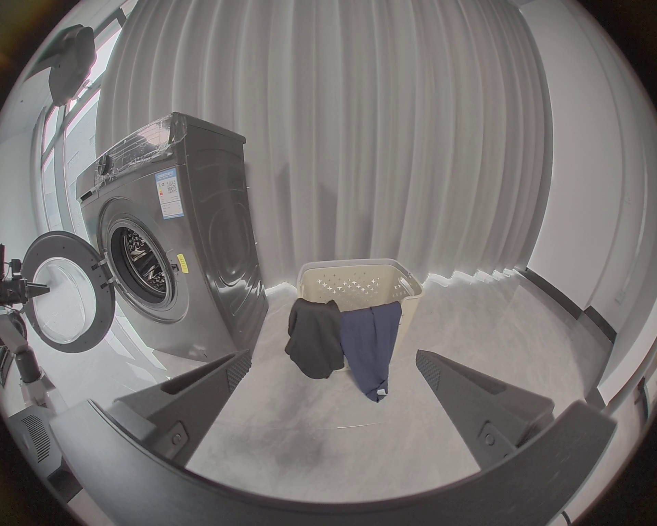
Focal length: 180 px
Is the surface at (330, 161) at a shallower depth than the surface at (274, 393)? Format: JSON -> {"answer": false}
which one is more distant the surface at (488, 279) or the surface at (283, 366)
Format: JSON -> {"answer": "surface at (488, 279)"}
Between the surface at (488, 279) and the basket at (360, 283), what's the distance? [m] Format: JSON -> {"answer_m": 1.240}
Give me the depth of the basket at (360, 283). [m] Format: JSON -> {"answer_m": 0.717}
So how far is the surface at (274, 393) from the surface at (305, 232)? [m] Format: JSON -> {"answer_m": 0.772}
